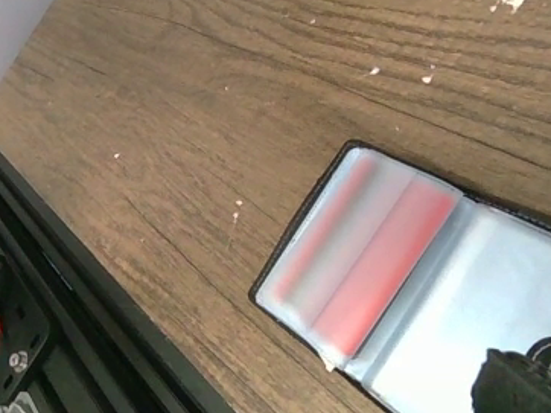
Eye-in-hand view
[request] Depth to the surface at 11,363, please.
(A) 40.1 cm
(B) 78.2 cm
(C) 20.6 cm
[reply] A
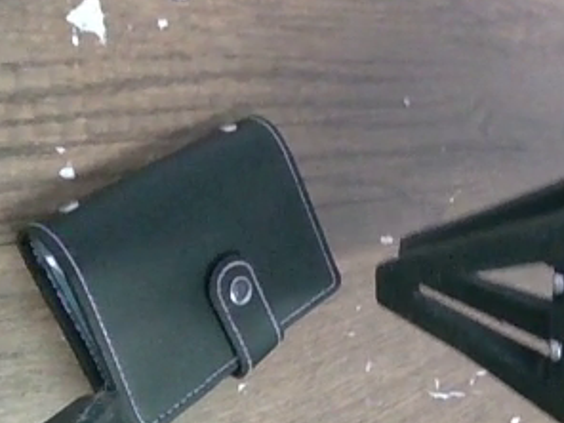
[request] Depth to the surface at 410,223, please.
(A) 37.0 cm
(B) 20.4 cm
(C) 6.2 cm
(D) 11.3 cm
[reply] A
